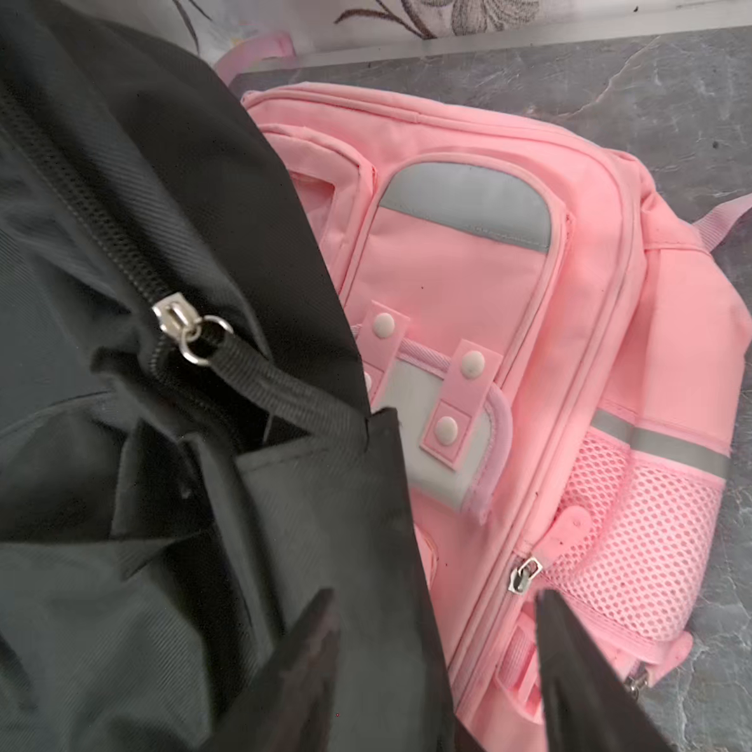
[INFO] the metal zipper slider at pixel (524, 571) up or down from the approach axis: down
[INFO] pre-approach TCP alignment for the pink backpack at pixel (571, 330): right by 0.062m, up by 0.017m
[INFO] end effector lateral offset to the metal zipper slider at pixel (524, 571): right by 0.039m
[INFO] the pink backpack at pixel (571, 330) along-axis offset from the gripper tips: 0.118m
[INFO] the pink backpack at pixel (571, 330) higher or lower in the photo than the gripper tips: higher
